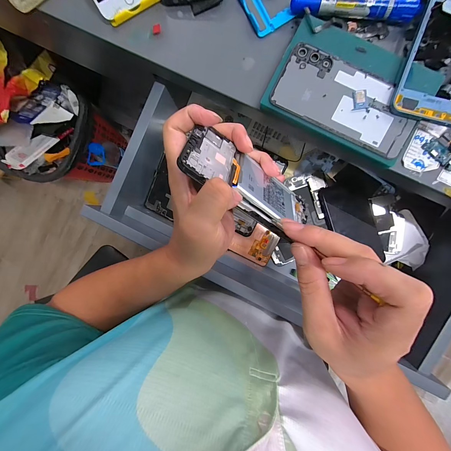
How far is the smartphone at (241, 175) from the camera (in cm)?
22.1
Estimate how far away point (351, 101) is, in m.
0.25
